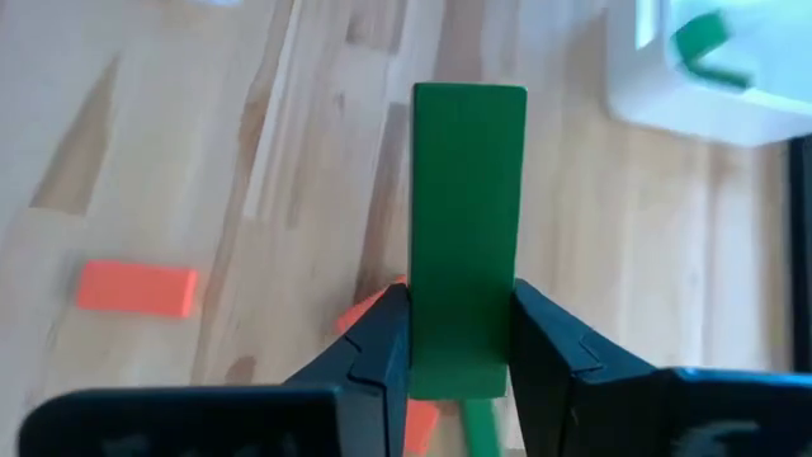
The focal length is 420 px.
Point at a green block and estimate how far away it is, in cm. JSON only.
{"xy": [470, 114], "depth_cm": 9.5}
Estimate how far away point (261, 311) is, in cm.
28.5
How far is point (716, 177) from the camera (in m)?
0.399
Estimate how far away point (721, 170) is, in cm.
40.2
